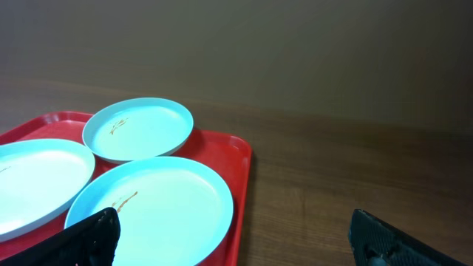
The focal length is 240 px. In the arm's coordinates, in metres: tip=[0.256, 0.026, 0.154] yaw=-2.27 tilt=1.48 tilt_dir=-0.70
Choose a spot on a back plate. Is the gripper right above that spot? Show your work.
Back plate: pixel (138, 127)
Spot straight below the gripper: below the picture
Error right in the picture ≈ -0.169 m
Error up in the picture ≈ 0.327 m
Picture right, in the arm's axes = (cos(yaw), sin(yaw)) = (cos(-2.27), sin(-2.27)) = (-0.644, -0.765)
Picture up, in the arm's axes = (-sin(yaw), cos(yaw)) = (0.765, -0.644)
Move = error right × picture right + error up × picture up = -0.169 × (-0.644, -0.765) + 0.327 × (0.765, -0.644) = (0.359, -0.081) m
Goal = tip + move = (0.256, 0.026) + (0.359, -0.081) = (0.615, -0.055) m
Length of the move = √(0.359² + (-0.081)²) = 0.368 m
Lined up (within 0.02 m)? 0.368 ≥ 0.02, so no
